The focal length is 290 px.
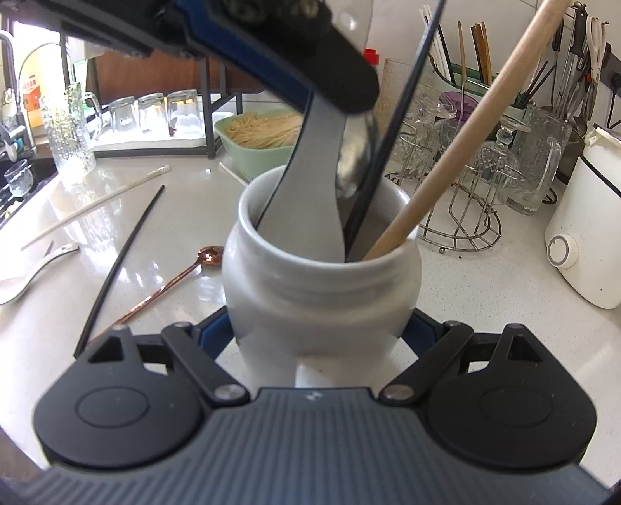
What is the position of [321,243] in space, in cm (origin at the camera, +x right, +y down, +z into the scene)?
(0.2, 0.0, 9.5)

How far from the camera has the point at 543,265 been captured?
0.887 ft

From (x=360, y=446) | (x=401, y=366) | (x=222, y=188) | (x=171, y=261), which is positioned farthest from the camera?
(x=222, y=188)

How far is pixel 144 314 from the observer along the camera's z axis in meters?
0.195

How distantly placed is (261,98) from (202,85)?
192 mm

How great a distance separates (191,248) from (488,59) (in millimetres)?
471

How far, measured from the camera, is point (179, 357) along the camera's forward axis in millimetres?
66

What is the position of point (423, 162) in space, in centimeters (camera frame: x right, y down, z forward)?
(13.6, -9.9, 33.1)

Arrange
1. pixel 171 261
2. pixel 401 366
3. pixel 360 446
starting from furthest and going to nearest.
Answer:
pixel 171 261
pixel 401 366
pixel 360 446

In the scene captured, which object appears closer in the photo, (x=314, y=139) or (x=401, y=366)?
(x=314, y=139)

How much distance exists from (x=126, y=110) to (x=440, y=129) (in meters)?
0.517

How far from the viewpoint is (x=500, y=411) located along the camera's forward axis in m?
0.044

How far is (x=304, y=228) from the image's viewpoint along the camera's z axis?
93 mm

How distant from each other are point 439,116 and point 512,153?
112 millimetres

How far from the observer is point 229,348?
0.185 m

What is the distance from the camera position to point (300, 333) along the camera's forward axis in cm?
8.2

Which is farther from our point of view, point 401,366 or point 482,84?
point 482,84

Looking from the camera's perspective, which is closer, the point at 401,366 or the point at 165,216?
the point at 401,366

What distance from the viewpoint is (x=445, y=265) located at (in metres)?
0.263

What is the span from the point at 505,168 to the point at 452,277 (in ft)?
0.535

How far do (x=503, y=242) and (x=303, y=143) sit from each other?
320 mm

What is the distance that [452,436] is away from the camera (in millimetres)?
41

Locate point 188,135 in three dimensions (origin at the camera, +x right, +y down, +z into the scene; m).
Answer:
(-0.204, -0.172, 0.411)
